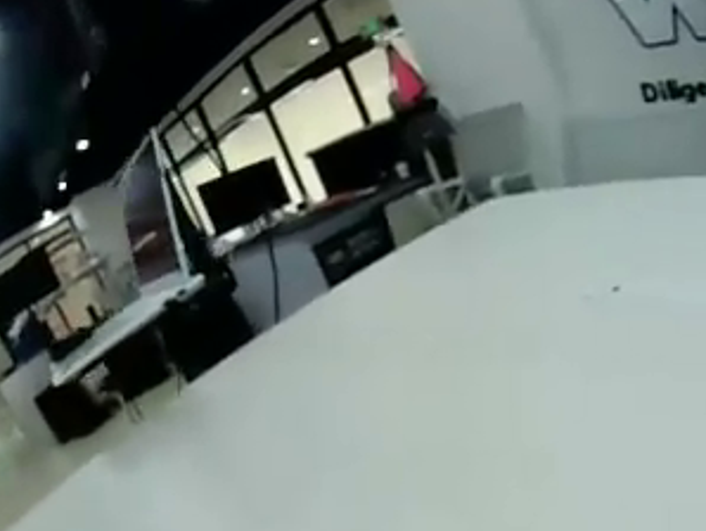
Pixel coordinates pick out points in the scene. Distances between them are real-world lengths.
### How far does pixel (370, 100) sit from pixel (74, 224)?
3.54 metres

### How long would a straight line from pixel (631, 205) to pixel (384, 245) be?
1.72 metres

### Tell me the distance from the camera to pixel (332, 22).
3.54 metres

